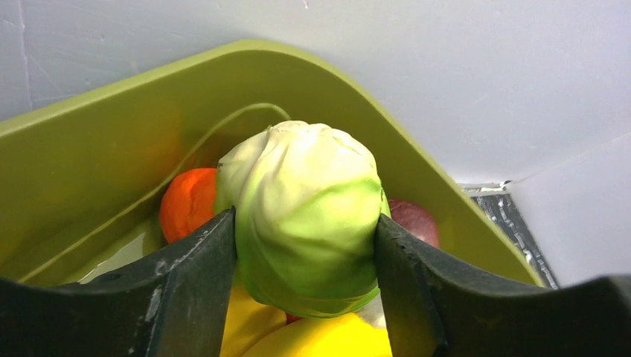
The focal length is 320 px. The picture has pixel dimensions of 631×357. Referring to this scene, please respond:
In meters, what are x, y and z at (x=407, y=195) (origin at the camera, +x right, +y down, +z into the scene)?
(0.067, 0.009, 0.220)

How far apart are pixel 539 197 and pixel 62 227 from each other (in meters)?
0.780

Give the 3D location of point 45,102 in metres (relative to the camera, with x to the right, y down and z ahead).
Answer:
(-0.133, -0.040, 0.160)

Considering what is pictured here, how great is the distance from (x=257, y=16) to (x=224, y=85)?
0.123ft

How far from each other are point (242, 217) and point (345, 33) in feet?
0.410

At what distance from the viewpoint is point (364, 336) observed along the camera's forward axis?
18.1 cm

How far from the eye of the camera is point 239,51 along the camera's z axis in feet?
0.507

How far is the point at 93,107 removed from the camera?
0.109 m

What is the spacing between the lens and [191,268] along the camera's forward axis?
0.091 m

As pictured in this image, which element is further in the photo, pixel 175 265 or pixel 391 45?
pixel 391 45

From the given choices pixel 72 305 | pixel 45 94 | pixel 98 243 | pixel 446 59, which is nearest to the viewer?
pixel 72 305

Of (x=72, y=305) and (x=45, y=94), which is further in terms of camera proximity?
(x=45, y=94)

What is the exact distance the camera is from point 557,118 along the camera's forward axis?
41.8cm

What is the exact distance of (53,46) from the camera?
5.42 inches

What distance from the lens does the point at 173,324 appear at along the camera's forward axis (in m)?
0.080

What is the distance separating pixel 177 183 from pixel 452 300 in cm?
18.1

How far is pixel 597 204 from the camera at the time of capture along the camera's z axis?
58.2 cm

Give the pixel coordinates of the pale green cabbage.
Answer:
[305, 186]
